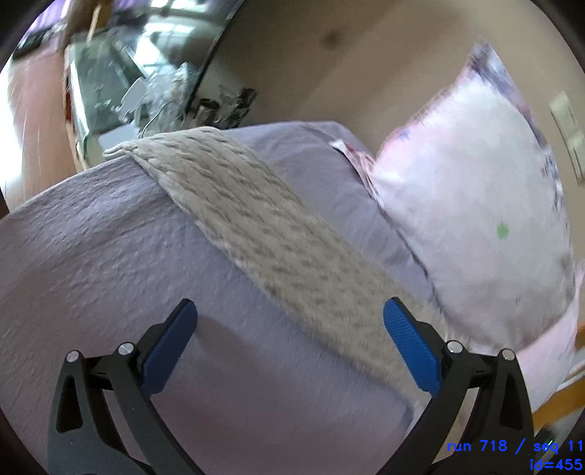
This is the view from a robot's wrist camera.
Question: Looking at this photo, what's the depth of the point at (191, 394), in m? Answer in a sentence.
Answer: The point at (191, 394) is at a depth of 0.089 m.

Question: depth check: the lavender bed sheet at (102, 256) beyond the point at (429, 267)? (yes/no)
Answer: no

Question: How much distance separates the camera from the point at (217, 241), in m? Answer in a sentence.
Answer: The camera depth at the point at (217, 241) is 0.140 m.

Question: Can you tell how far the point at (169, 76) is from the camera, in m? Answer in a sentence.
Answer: From the viewpoint of this photo, the point at (169, 76) is 0.407 m away.

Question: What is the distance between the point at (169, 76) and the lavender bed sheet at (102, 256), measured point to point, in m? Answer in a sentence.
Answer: The distance of the point at (169, 76) from the lavender bed sheet at (102, 256) is about 0.573 m.

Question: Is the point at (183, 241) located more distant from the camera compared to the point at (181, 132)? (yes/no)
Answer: no

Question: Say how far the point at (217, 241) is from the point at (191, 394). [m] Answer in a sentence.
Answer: The actual distance between the point at (217, 241) and the point at (191, 394) is close to 0.096 m.

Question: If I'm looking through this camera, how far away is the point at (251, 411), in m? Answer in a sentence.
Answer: From the viewpoint of this photo, the point at (251, 411) is 0.101 m away.

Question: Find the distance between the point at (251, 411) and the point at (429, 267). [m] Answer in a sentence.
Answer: Between the point at (251, 411) and the point at (429, 267), the distance is 0.278 m.

